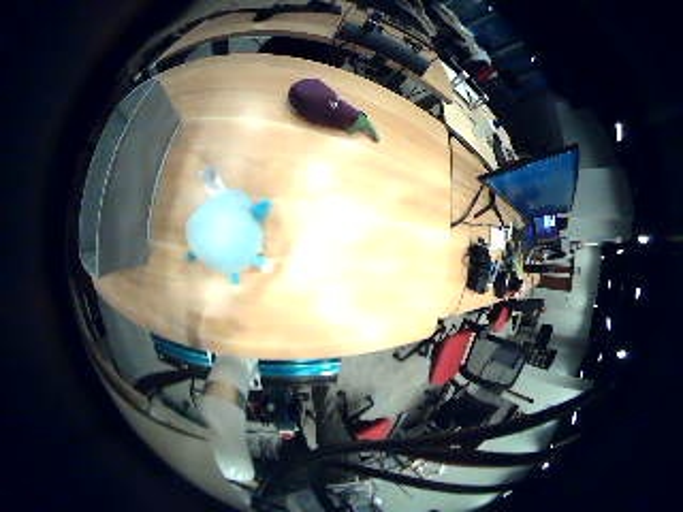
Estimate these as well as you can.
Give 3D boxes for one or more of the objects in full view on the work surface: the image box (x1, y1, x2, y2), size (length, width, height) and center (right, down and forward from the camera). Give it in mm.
purple eggplant: [288, 79, 378, 141], [202, 75, 68], [-23, -280, 244] mm

